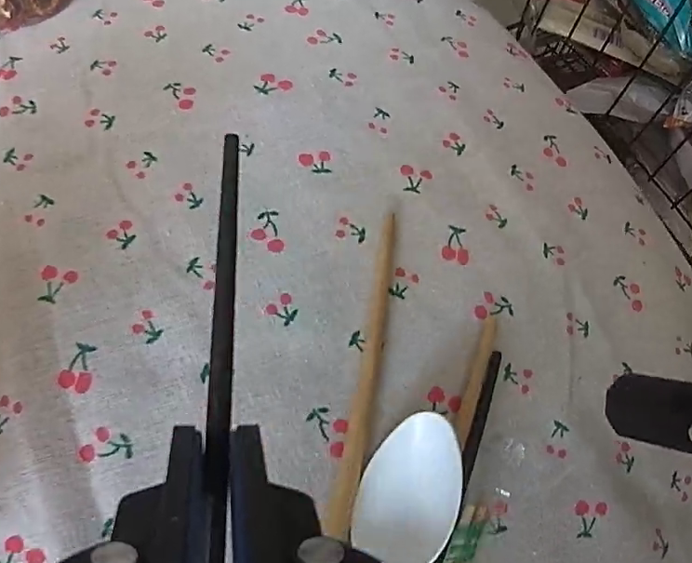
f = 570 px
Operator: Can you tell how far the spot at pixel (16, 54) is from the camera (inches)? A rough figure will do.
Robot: 9 in
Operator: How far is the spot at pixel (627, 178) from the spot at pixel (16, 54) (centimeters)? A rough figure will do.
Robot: 31 cm
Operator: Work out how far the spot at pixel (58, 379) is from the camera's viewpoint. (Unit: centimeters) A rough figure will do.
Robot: 17 cm
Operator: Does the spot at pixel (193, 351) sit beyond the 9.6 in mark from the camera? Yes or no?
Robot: No
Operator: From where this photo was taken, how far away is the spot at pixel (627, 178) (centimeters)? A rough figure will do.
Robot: 27 cm
